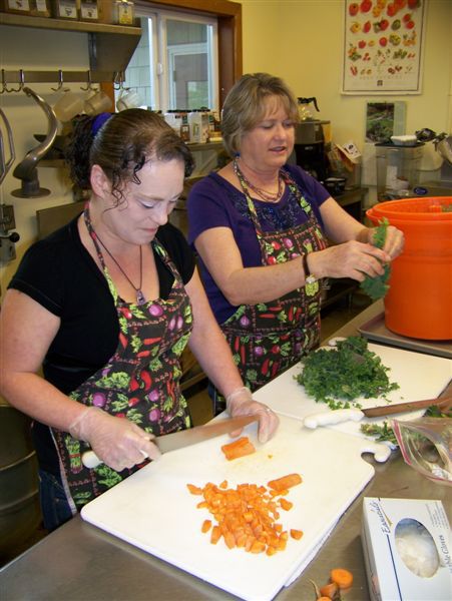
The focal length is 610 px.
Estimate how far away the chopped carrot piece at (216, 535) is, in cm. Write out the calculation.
Endpoints: (218, 526), (213, 544)
Actual size ≈ 3.0 cm
Apparent size = √((218 - 213)² + (544 - 526)²) = 19 px
Depth = focal length · actual size / apparent size = 610 · 3.0 / 19 = 96.3 cm
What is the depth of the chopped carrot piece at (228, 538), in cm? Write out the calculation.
Endpoints: (228, 531), (231, 549)
Actual size ≈ 2.8 cm
Apparent size = √((231 - 228)² + (549 - 531)²) = 18 px
Depth = focal length · actual size / apparent size = 610 · 2.8 / 18 = 94.9 cm
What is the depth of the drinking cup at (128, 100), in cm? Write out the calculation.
Endpoints: (116, 102), (141, 102)
Actual size ≈ 10.7 cm
Apparent size = 141 - 116 = 25 px
Depth = focal length · actual size / apparent size = 610 · 10.7 / 25 = 261.1 cm
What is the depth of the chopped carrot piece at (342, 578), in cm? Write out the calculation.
Endpoints: (329, 578), (353, 578)
Actual size ≈ 3.4 cm
Apparent size = 353 - 329 = 24 px
Depth = focal length · actual size / apparent size = 610 · 3.4 / 24 = 86.4 cm
